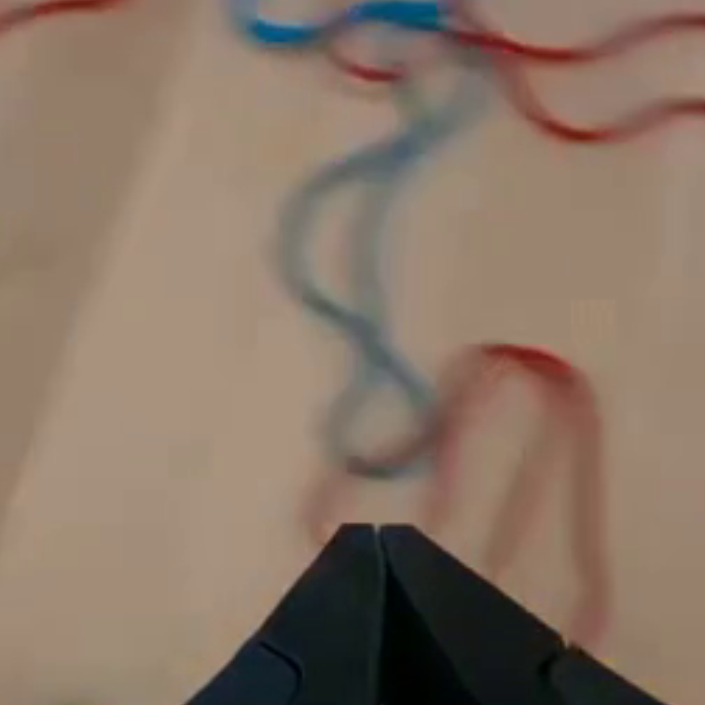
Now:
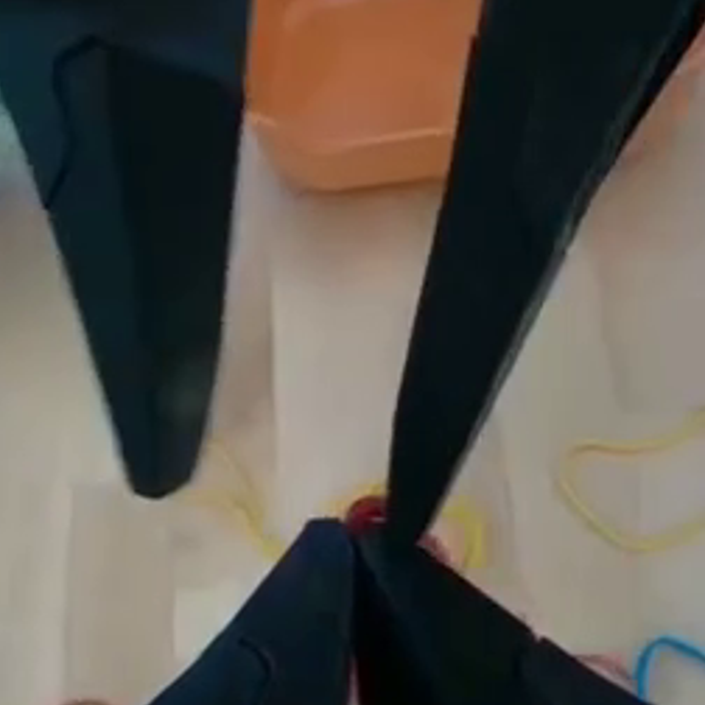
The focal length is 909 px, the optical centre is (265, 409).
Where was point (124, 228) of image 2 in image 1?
moved
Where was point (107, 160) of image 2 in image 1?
moved
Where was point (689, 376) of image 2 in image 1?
out of view
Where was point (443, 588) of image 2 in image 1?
on the gripper
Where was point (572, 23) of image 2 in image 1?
moved
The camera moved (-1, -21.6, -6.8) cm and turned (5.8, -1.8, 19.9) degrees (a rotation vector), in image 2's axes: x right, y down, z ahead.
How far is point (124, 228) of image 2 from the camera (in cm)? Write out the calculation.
Match in image 1: it moved, so can't triangulate
Depth by eye ≈ 9.8 cm
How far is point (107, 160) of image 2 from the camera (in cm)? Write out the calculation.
Match in image 1: it moved, so can't triangulate
Depth by eye ≈ 9.5 cm
